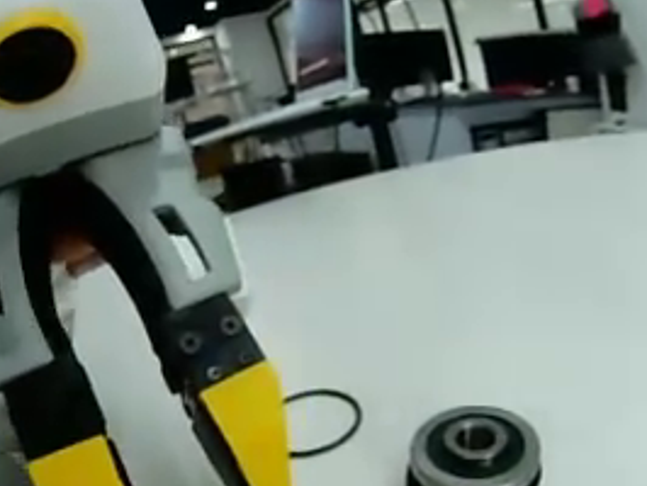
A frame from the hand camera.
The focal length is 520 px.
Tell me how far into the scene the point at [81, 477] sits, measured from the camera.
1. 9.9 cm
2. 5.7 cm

1. 9.9 cm

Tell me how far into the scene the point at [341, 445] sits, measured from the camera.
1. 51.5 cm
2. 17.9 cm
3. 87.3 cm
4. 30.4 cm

2. 17.9 cm

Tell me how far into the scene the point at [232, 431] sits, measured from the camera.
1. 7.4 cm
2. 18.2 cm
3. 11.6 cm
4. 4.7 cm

3. 11.6 cm

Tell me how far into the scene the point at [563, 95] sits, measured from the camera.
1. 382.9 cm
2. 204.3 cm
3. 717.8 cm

2. 204.3 cm

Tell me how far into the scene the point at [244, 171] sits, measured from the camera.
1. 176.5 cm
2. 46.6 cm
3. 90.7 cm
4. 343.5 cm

4. 343.5 cm

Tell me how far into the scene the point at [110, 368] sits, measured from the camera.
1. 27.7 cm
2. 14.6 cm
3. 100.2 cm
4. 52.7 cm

1. 27.7 cm

